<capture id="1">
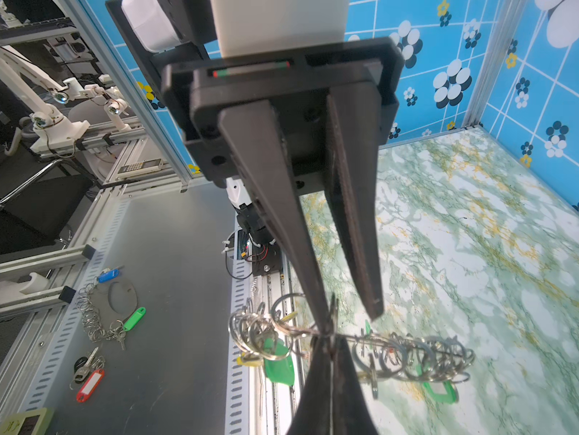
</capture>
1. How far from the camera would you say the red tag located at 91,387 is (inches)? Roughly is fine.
About 20 in
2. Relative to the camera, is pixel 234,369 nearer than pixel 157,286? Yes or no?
Yes
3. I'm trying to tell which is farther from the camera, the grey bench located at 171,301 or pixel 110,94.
Pixel 110,94
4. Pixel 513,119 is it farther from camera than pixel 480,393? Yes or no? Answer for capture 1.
Yes
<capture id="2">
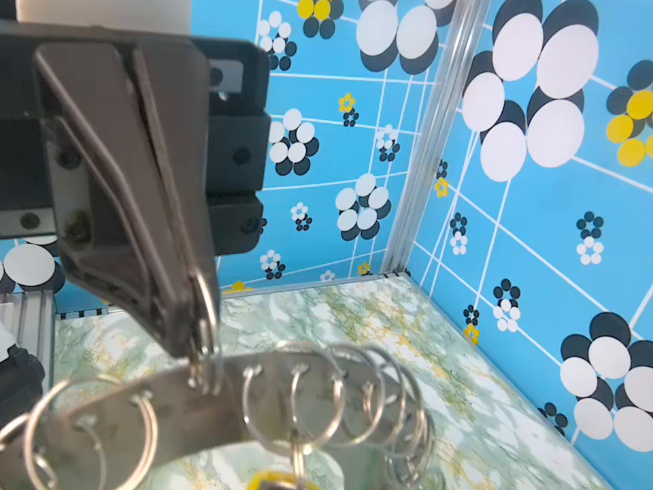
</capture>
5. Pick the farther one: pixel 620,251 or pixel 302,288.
Pixel 302,288
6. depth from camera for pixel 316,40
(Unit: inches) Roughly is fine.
About 30 in
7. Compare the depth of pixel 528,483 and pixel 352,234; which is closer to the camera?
Pixel 528,483
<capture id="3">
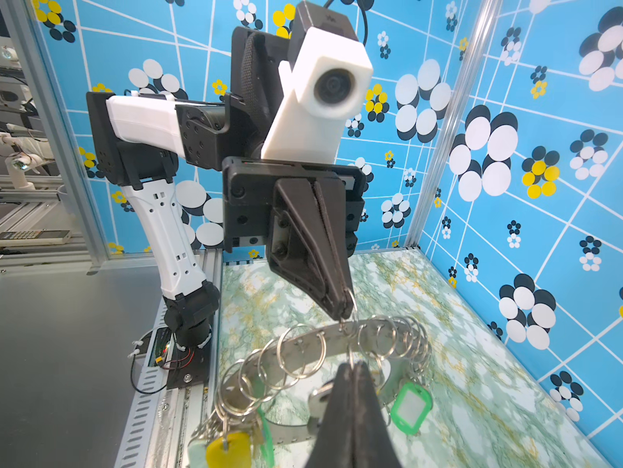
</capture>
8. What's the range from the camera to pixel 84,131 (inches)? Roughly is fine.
About 25 in
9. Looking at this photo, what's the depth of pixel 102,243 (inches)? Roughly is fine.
About 30 in
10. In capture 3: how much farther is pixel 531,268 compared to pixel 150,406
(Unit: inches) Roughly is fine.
About 4 in
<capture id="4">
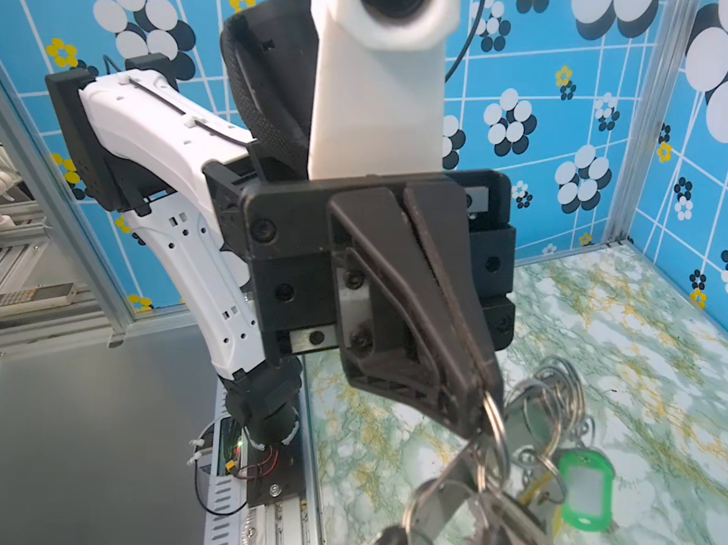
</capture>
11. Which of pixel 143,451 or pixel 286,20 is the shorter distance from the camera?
Pixel 286,20
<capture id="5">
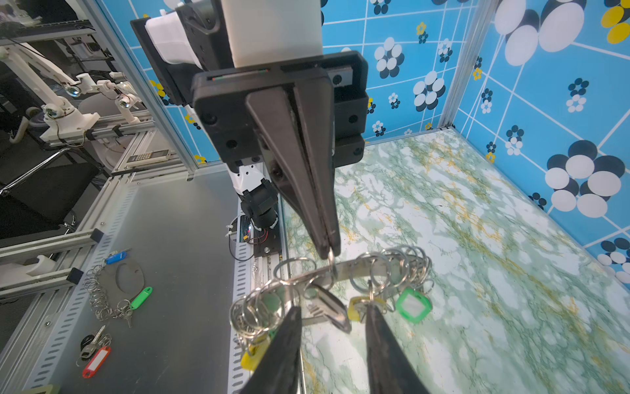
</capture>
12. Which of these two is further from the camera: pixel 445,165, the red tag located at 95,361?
Pixel 445,165
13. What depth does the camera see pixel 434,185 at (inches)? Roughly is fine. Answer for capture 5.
About 27 in
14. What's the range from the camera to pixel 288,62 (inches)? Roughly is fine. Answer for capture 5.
About 5 in
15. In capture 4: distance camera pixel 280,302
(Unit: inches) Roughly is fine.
About 7 in
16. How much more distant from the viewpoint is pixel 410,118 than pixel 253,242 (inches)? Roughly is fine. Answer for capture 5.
About 12 in
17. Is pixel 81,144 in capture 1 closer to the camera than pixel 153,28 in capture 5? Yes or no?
No
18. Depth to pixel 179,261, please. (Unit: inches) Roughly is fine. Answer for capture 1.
About 26 in
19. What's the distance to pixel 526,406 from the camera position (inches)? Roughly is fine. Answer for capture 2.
About 33 in
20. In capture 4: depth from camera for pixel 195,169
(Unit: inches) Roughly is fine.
About 13 in
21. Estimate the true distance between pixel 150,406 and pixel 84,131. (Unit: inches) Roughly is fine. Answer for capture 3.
About 22 in
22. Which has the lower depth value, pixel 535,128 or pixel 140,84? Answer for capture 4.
Pixel 140,84
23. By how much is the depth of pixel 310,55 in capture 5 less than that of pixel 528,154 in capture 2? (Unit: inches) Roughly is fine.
27 in
